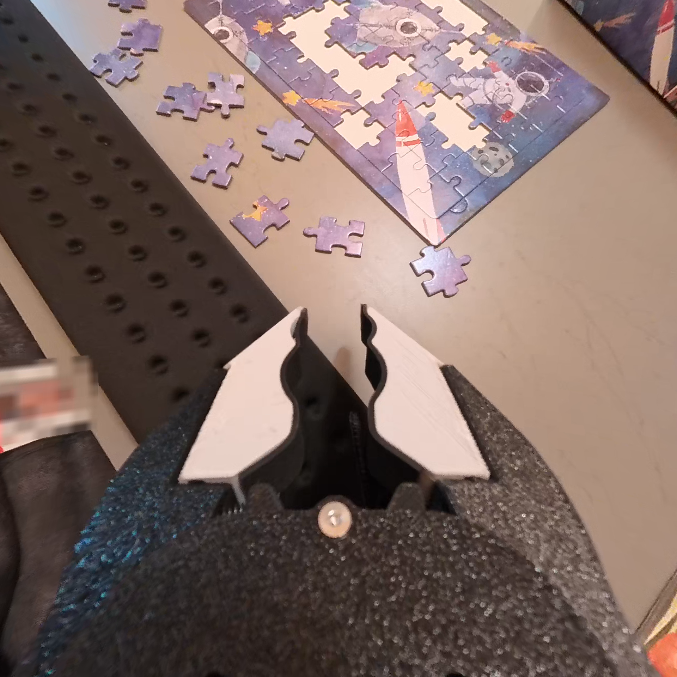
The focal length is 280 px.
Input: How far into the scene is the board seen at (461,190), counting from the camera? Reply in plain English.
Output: Somewhere near 0.210 m.
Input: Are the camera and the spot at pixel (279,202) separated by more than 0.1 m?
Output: yes
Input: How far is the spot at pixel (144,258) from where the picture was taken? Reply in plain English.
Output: I'd estimate 0.162 m.
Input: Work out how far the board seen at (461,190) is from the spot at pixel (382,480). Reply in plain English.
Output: It's about 0.215 m.
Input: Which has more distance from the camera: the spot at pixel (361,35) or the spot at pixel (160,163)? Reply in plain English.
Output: Probably the spot at pixel (361,35).
